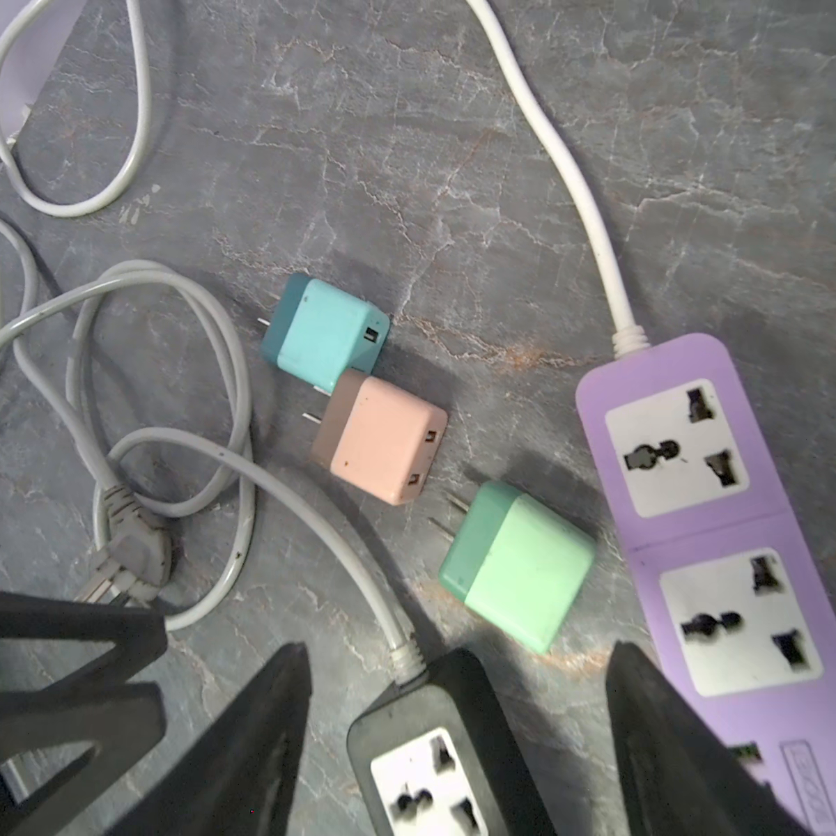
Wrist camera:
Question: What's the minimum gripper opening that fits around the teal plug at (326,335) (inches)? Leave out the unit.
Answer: 2.0

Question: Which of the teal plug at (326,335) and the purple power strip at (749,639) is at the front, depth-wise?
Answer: purple power strip

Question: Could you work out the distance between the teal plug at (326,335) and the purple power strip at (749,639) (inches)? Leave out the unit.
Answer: 7.1

